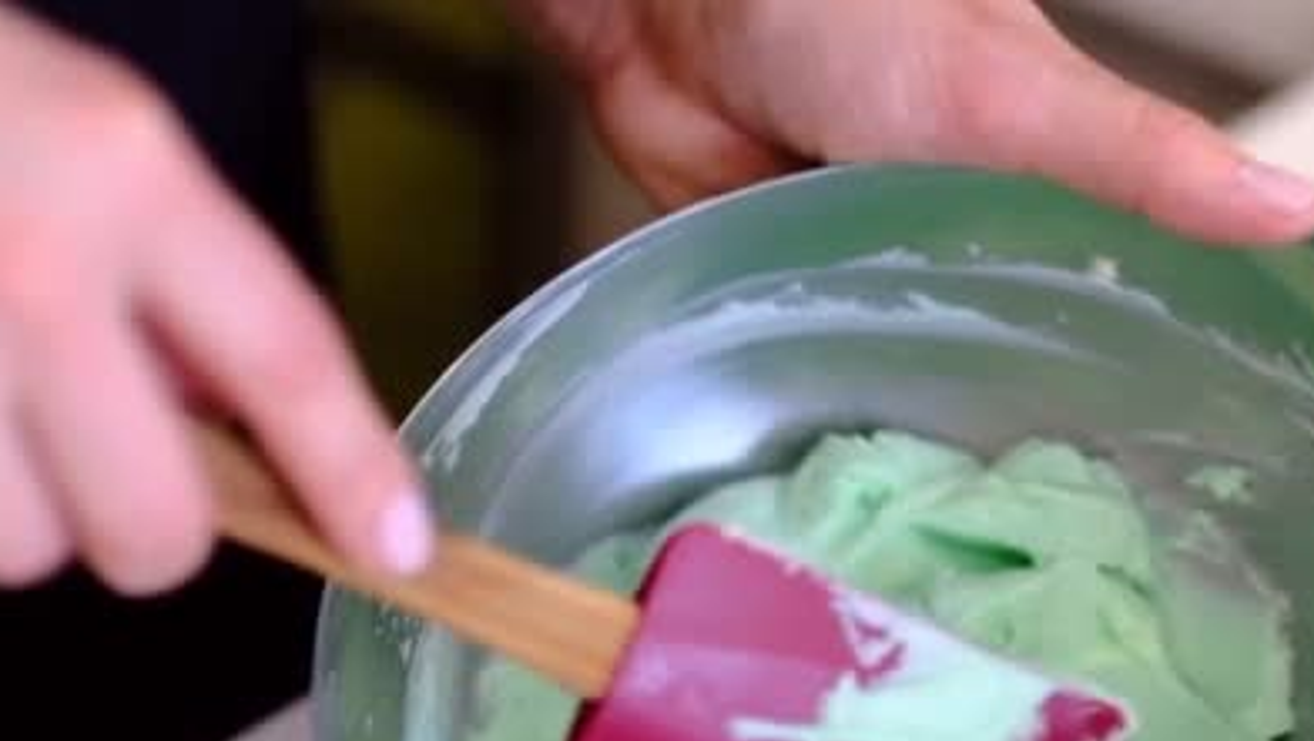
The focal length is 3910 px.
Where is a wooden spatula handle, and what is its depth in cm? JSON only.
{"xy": [444, 588], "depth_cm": 74.1}
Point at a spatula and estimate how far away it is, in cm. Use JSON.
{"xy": [762, 715], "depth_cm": 77.8}
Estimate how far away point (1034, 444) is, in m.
0.901
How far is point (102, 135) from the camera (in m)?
0.662
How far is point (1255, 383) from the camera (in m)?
0.869
